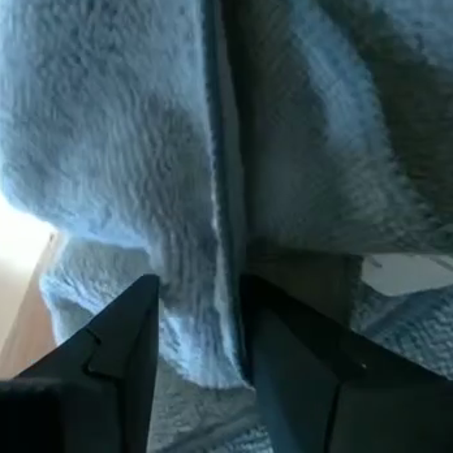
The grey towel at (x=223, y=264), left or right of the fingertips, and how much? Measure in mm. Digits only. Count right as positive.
+3
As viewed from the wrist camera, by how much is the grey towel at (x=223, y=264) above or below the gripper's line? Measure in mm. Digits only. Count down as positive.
-14
